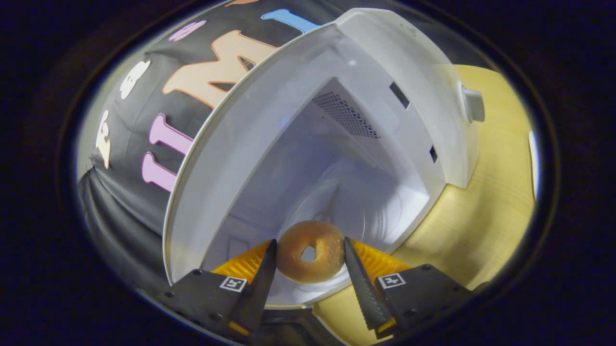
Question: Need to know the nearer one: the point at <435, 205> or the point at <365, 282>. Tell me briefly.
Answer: That's the point at <365, 282>.

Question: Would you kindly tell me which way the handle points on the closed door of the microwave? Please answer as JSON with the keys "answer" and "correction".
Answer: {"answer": null, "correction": "The microwave's door is not closed; it is open, and the inside can be seen."}

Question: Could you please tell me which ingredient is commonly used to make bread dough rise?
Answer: Yeast

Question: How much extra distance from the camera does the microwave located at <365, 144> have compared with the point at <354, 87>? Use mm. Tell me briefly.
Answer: I'd say 79 millimeters.

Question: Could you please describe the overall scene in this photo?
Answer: A gripper with two black and orange fingers is holding a ring-shaped, bagel-like item in front of an open white microwave. The microwave rests on a yellowish surface, and behind it is a dark cloth or backdrop with colourful cut-out letters. The view is rounded and dark at the edges, as from a fisheye lens.

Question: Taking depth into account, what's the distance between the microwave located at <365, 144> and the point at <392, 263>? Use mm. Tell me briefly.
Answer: Around 127 millimeters, point to point.

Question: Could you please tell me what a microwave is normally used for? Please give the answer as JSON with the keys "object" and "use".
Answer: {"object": "microwave", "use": "heating, cooking or defrosting food and drinks"}

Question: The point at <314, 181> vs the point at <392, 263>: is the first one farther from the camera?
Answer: Yes

